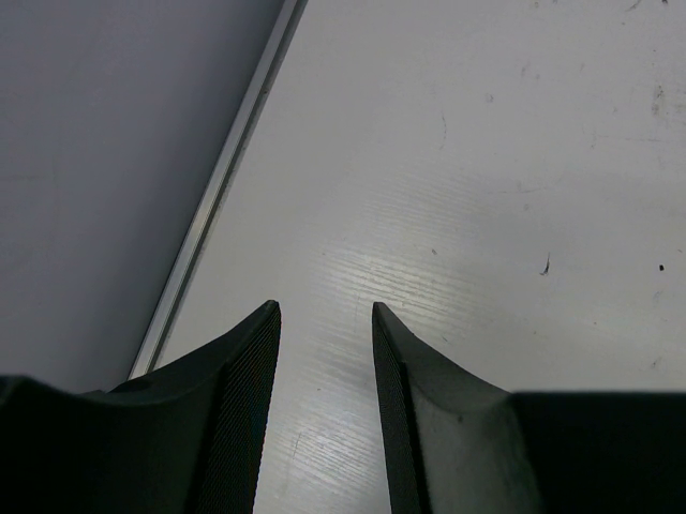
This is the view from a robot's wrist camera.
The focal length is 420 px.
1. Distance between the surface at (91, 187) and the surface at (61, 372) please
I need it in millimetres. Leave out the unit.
115
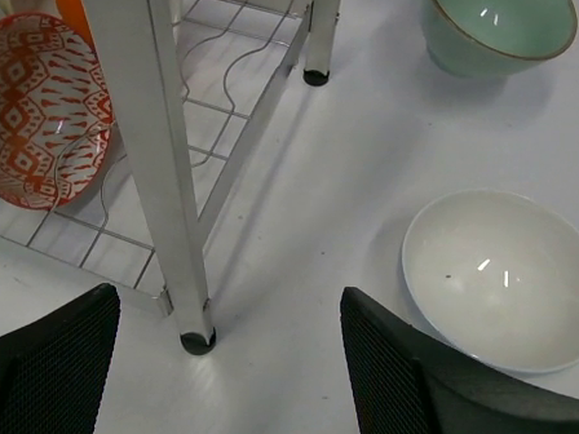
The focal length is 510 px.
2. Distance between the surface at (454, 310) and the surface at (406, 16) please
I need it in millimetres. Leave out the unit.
315
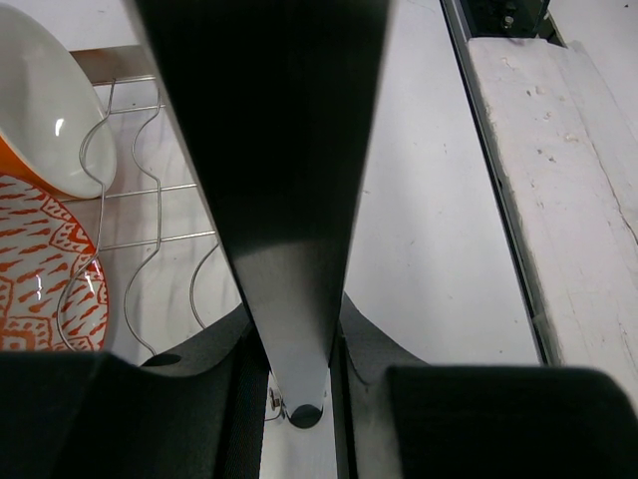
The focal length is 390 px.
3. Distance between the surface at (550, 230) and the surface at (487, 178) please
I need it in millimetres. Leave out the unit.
67
